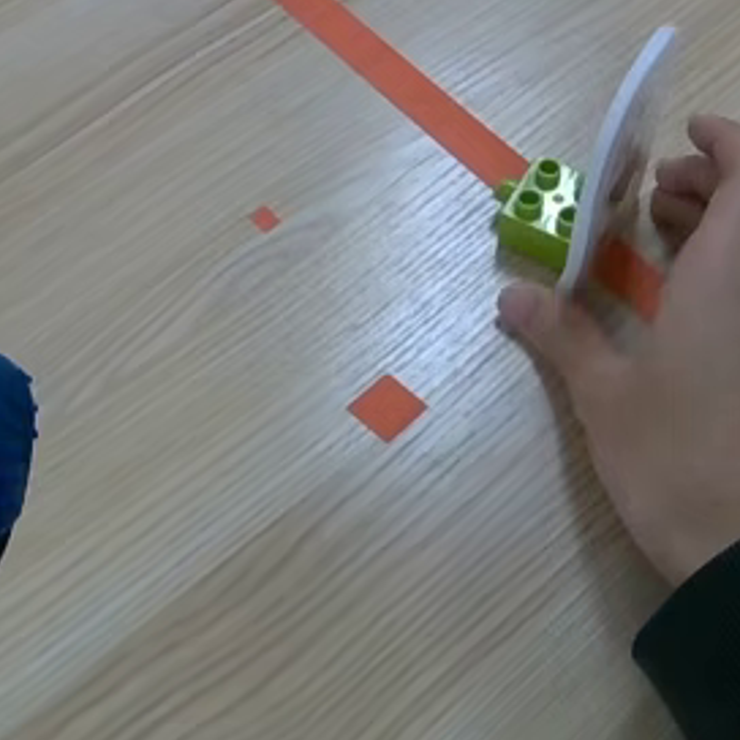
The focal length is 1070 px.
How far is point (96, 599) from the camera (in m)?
0.335
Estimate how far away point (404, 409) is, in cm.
36.5
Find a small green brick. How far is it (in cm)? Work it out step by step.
Pixel: (537, 210)
Edge pixels: (525, 256), (543, 160)
Apparent size = √((543 - 525)² + (256 - 160)²) = 98 px
Actual size ≈ 3.6 cm
Distance = focal length · actual size / apparent size = 1070 · 3.6 / 98 = 39.3 cm
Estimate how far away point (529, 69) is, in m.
0.437
